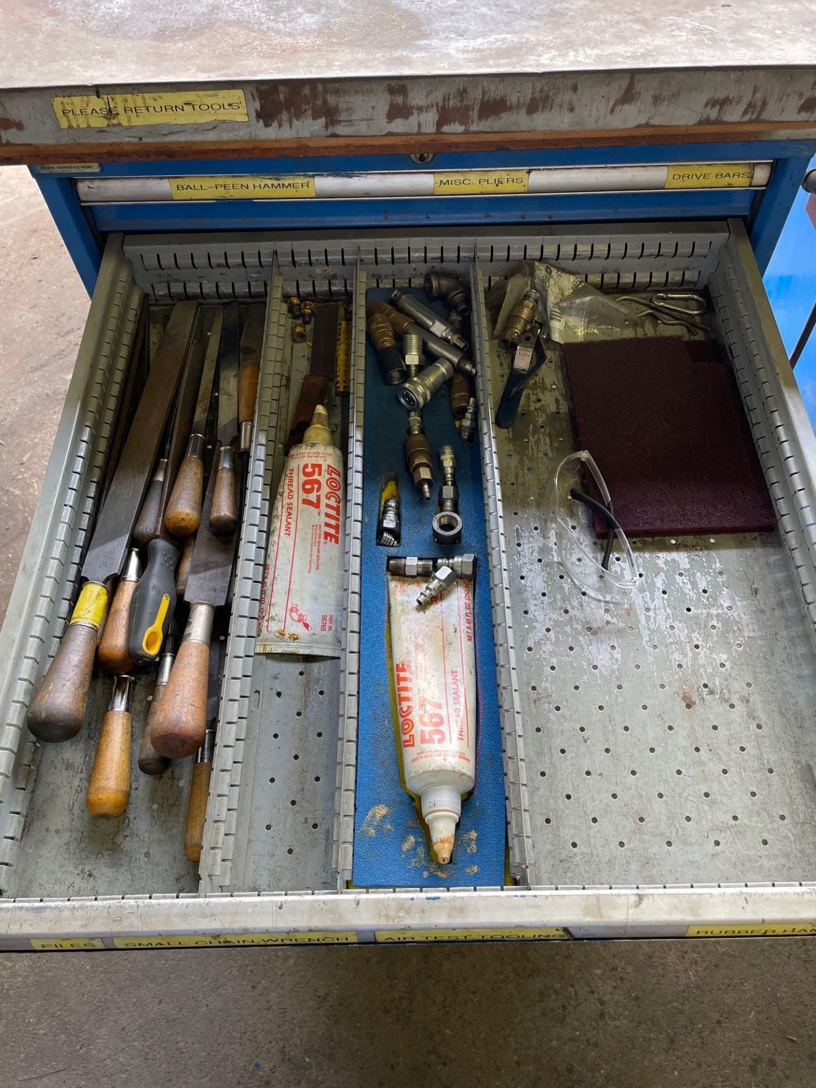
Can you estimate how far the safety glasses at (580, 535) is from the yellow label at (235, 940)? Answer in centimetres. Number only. 48.0
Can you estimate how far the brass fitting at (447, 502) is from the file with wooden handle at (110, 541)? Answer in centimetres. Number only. 31.2
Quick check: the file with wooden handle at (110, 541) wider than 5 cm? No.
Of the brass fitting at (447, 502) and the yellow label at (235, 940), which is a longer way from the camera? brass fitting
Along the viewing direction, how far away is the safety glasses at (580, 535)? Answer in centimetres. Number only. 105.8
